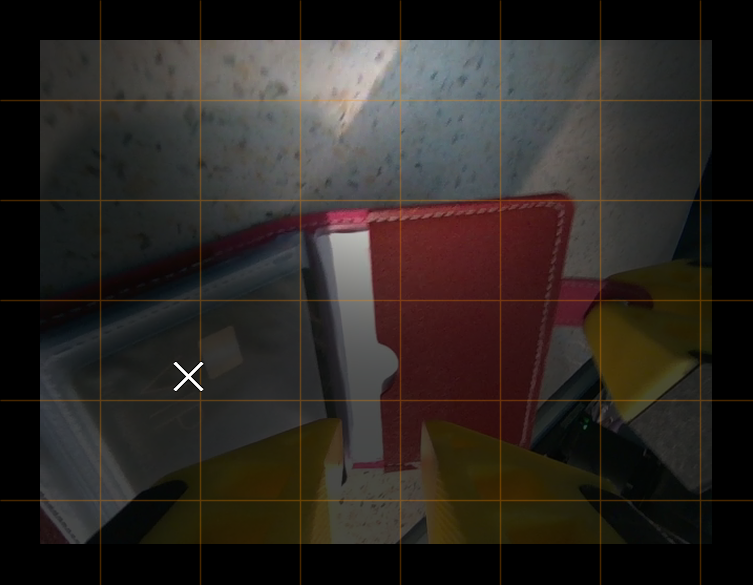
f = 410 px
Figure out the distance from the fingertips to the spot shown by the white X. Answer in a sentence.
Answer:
Right now, the spot shown by the white X is 4 centimeters from the gripper tips.
